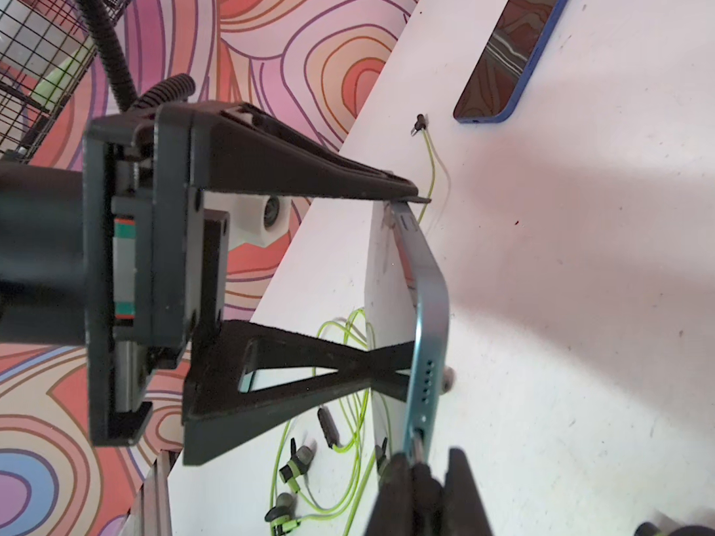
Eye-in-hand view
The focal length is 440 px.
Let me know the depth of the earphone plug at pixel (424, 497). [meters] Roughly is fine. 0.08 meters.
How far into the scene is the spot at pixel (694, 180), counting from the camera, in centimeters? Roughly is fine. 18 centimeters.
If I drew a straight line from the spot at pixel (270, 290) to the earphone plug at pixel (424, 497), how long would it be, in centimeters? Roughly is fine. 50 centimeters.
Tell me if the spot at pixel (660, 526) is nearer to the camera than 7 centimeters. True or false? False.
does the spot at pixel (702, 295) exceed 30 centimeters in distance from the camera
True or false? False.
